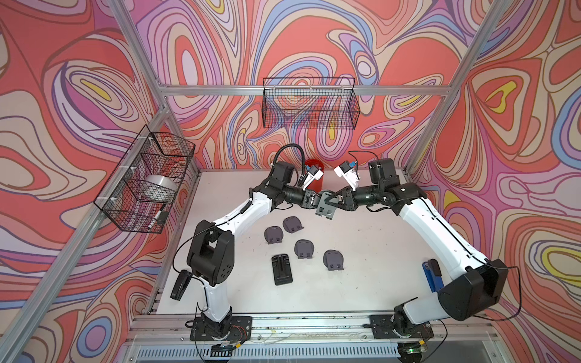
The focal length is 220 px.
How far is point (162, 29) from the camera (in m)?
0.761
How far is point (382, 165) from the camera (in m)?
0.592
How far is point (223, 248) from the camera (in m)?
0.478
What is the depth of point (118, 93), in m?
0.715
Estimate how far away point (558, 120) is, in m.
0.555
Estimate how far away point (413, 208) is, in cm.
51.7
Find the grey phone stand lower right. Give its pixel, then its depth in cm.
(333, 260), 89.4 cm
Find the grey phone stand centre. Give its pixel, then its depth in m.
(304, 249), 0.924 m
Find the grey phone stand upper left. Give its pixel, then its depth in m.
(291, 224), 0.998 m
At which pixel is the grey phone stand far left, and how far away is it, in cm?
(274, 234), 96.9 cm
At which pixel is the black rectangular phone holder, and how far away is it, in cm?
(282, 269), 85.4 cm
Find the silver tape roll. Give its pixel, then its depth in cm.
(155, 188), 70.8 cm
